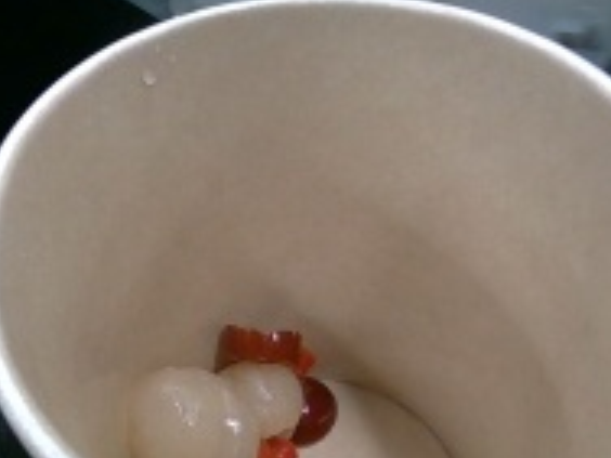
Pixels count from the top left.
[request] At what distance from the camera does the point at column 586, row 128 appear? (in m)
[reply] 0.088 m
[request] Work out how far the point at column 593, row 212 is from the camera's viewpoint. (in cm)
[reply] 9.0 cm
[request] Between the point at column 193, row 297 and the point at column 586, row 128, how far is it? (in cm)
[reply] 8.2 cm
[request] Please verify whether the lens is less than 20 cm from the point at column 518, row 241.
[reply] Yes
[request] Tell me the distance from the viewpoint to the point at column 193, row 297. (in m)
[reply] 0.142 m
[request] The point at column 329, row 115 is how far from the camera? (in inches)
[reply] 4.6 in
